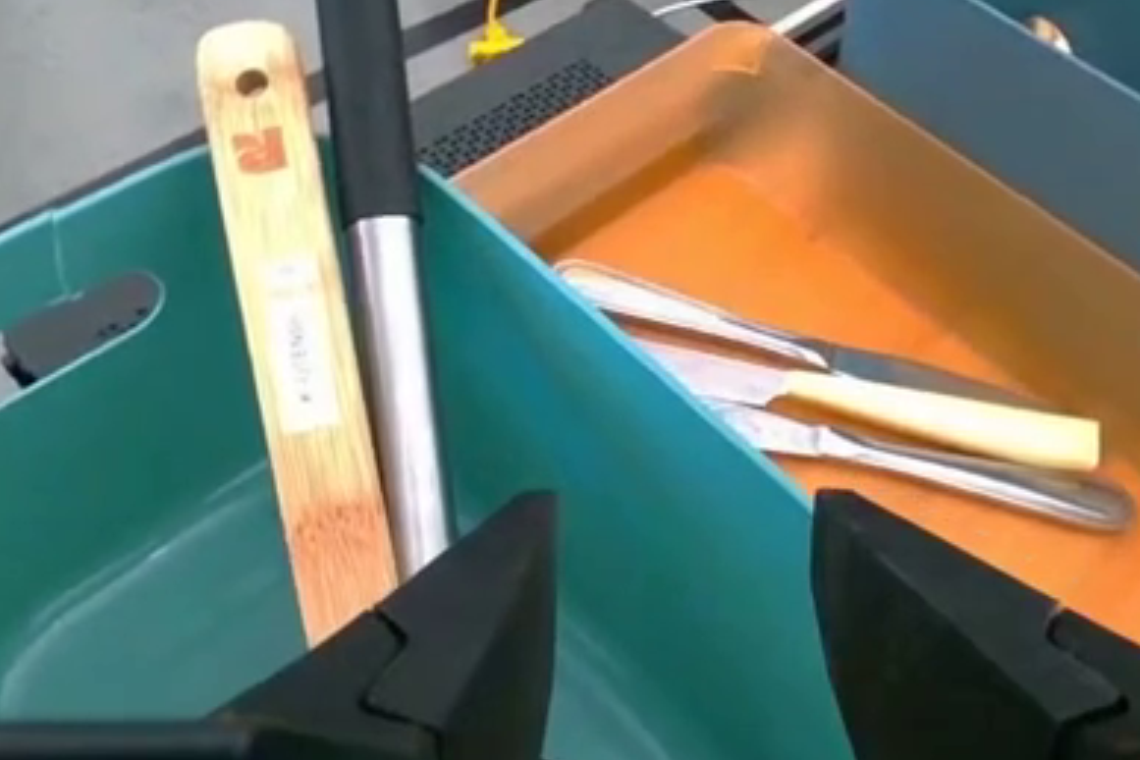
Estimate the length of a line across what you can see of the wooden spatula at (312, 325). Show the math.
Real span ≈ 2.2 cm
Opposite edges: (248, 338), (349, 319)
Apparent span = sqrt((349 - 248)^2 + (338 - 319)^2) = 103 px
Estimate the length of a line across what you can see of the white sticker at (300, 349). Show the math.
Real span ≈ 3.9 cm
Opposite edges: (290, 261), (311, 431)
Apparent span = sqrt((311 - 290)^2 + (431 - 261)^2) = 171 px
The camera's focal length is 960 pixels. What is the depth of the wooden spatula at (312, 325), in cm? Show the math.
Depth = focal length * real span / apparent span = 960 * 2.2 / 103 = 20.5 cm
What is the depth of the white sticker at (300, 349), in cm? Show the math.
Depth = focal length * real span / apparent span = 960 * 3.9 / 171 = 21.9 cm
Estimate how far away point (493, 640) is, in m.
0.070
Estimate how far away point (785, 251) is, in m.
0.393
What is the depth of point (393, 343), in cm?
21.9
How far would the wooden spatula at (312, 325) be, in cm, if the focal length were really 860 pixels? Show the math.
Depth = focal length * real span / apparent span = 860 * 2.2 / 103 = 18.4 cm
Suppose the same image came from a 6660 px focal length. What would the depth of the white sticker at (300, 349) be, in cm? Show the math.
Depth = focal length * real span / apparent span = 6660 * 3.9 / 171 = 151.9 cm
